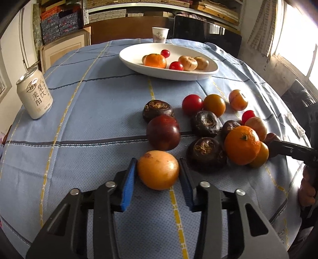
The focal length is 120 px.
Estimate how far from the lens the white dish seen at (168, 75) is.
In this image, the depth of the white dish seen at (168, 75) is roughly 203 millimeters.
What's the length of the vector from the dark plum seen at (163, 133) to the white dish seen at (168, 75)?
The 3D distance between the dark plum seen at (163, 133) and the white dish seen at (168, 75) comes to 132 millimeters.
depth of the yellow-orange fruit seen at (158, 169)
The photo places the yellow-orange fruit seen at (158, 169) at a depth of 99 millimeters.
